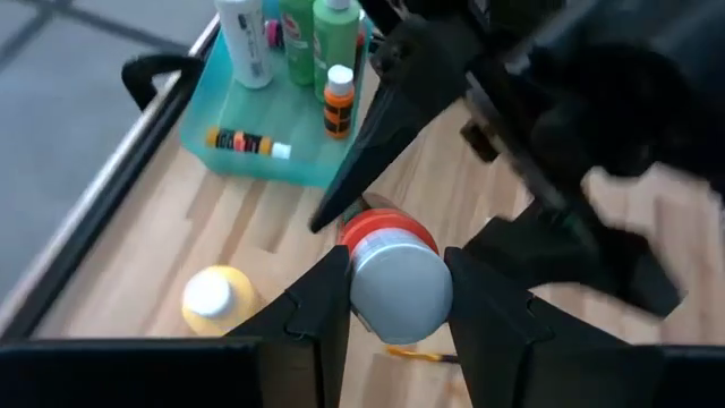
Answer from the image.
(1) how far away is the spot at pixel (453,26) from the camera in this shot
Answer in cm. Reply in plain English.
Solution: Its depth is about 12.4 cm.
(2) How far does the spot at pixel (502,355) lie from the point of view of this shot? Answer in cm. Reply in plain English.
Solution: About 6.8 cm from the camera.
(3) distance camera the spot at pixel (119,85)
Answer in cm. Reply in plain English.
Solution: It's roughly 147.2 cm from the lens.
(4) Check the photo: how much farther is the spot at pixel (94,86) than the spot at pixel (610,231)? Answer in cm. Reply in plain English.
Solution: I'd say 130.6 cm.
